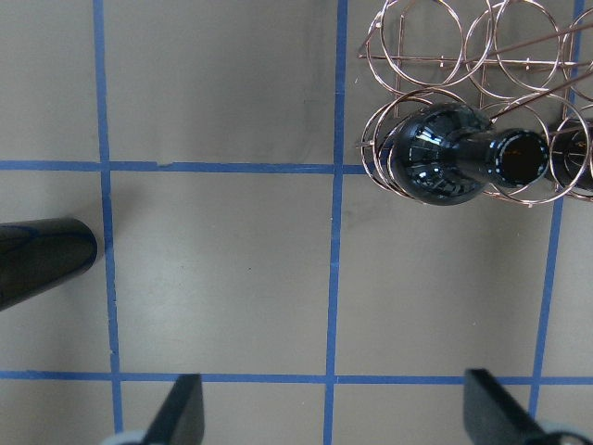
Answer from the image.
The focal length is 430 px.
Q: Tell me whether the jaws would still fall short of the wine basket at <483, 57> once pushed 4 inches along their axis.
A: yep
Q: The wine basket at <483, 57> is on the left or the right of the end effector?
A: right
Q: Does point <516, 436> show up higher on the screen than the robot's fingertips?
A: nope
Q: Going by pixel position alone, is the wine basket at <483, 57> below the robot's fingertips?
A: nope
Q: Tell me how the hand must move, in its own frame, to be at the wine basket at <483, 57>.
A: right by 5.3 inches / up by 6.8 inches / forward by 7.7 inches
